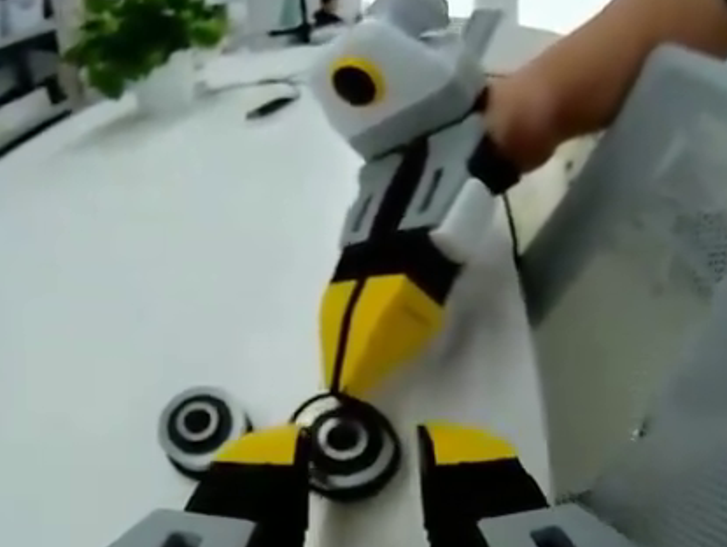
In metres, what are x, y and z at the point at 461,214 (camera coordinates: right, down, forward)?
(0.039, -0.023, 0.144)

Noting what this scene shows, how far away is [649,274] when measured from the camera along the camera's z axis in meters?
0.159

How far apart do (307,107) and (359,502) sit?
0.588m

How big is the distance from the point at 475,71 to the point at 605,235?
12.8cm

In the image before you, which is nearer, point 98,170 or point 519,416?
point 519,416

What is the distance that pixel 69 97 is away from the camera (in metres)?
1.567

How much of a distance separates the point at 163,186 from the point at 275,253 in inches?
7.95

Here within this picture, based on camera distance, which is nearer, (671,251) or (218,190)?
(671,251)

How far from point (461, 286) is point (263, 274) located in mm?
133

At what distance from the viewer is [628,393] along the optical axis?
0.504 ft

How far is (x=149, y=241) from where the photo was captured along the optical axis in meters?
0.283

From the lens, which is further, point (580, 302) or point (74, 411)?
point (580, 302)

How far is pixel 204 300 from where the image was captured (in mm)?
230

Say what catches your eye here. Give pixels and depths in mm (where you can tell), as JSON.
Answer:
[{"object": "rubber ring", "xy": [319, 407]}, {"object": "wheel", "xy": [351, 447], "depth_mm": 139}]

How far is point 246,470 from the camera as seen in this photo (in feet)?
0.263

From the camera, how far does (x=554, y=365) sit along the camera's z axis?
0.217m

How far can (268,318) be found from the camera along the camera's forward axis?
219 millimetres

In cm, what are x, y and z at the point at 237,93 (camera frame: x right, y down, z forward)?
(-27.6, -39.0, 71.5)
